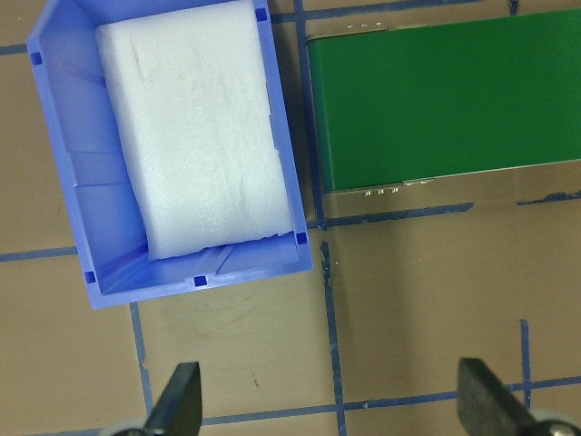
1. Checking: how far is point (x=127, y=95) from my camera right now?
Close to 453 millimeters.
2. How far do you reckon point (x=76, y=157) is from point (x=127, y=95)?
The distance is about 113 millimeters.
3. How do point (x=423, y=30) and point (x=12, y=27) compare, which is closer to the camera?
Point (x=423, y=30) is closer to the camera.
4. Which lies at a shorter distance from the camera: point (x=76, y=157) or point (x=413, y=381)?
It's point (x=76, y=157).
